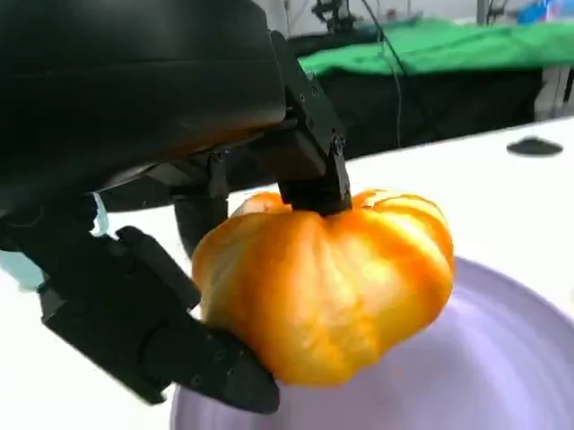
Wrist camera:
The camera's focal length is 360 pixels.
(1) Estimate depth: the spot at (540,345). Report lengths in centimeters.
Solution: 18.8
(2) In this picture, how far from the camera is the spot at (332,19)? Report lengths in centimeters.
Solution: 106.0
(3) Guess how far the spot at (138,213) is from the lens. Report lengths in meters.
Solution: 0.443
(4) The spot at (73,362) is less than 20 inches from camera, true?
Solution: Yes
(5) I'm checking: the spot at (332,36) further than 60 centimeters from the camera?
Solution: Yes
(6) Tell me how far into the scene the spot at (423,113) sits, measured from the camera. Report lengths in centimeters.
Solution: 71.5
